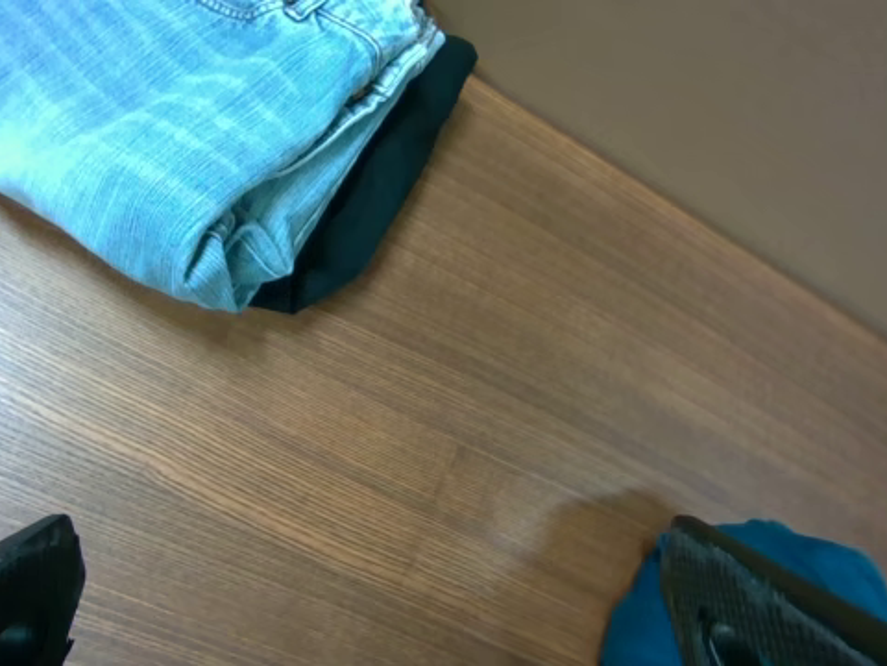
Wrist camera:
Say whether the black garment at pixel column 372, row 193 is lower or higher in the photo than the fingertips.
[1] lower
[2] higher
[2] higher
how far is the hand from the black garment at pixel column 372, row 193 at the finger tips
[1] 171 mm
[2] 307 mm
[2] 307 mm
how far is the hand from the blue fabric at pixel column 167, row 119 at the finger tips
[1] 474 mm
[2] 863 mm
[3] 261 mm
[3] 261 mm
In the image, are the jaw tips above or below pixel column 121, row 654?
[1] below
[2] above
[2] above
